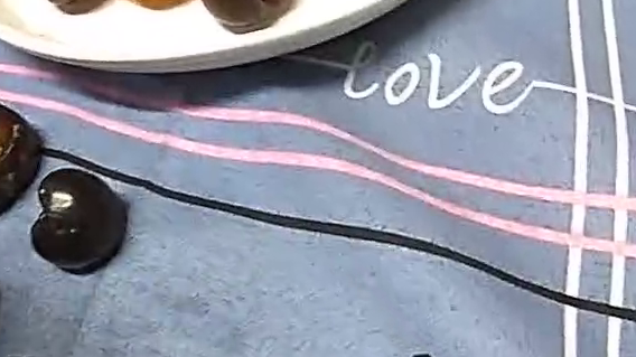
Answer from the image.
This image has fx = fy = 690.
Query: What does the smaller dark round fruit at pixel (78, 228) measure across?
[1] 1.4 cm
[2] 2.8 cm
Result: [2] 2.8 cm
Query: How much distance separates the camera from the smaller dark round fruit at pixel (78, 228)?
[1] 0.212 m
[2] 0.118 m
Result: [1] 0.212 m
